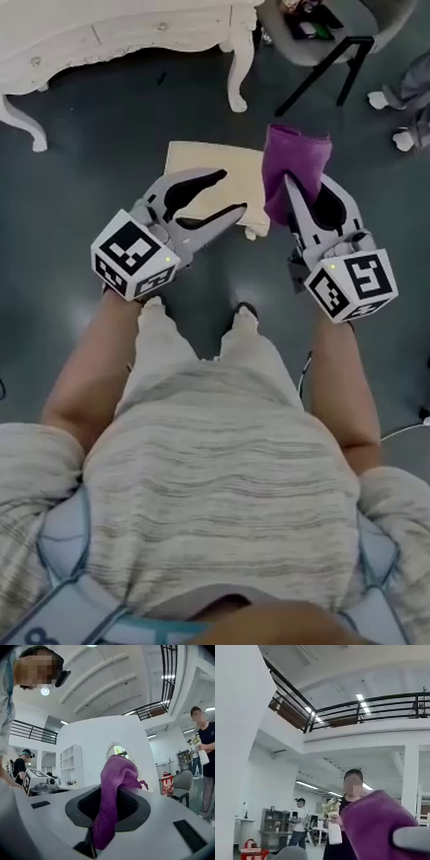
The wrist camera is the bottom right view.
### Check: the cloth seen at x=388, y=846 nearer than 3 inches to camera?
No

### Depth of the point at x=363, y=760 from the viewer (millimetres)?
3664 millimetres

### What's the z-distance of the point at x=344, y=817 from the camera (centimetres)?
16.3 centimetres

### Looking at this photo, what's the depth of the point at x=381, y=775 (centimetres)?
407.6 centimetres

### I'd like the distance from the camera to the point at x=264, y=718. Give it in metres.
2.947 metres

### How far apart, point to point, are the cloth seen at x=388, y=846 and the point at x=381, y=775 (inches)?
169.1 inches

